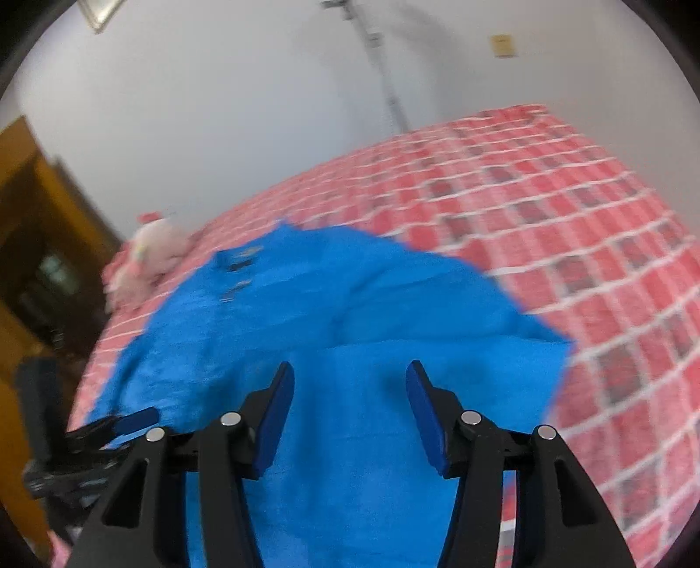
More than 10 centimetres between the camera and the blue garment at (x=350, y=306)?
Yes.
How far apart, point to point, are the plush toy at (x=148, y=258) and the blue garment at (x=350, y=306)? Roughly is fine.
62 centimetres.
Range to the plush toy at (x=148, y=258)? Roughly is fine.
55 centimetres.
